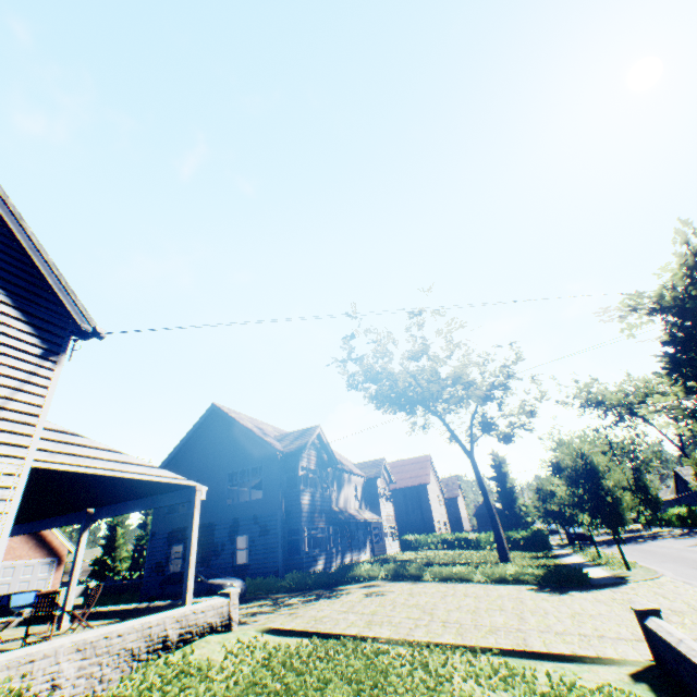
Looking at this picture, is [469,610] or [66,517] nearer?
[469,610]

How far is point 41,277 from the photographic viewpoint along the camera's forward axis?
8547mm

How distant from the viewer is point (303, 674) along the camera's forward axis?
7.26 m

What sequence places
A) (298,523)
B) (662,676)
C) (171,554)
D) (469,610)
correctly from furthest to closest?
1. (171,554)
2. (298,523)
3. (469,610)
4. (662,676)

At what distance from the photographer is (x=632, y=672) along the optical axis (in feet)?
22.3

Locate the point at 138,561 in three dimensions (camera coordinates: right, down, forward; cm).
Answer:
(-3356, 3408, 5578)

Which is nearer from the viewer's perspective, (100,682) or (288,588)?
(100,682)

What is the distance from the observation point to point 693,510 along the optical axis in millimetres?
38125

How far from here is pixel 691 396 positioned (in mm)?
6395

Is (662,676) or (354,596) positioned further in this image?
(354,596)

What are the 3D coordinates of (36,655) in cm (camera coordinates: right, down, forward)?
(-575, 565, 642)

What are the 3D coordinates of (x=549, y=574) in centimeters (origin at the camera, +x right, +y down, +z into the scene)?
(924, 1040, 1603)

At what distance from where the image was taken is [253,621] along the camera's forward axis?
444 inches

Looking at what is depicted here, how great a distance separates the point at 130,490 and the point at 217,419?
14826mm

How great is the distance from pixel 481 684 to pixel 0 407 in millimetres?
10913

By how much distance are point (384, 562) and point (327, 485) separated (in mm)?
7160

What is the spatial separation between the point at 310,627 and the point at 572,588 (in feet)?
38.6

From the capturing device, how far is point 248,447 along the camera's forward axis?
23203mm

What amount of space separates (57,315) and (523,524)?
65805 mm

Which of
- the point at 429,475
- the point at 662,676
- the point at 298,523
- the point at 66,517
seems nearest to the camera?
the point at 662,676

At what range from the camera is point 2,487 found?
22.3ft

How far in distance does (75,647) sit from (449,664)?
7.70 m

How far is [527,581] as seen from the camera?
1612 centimetres
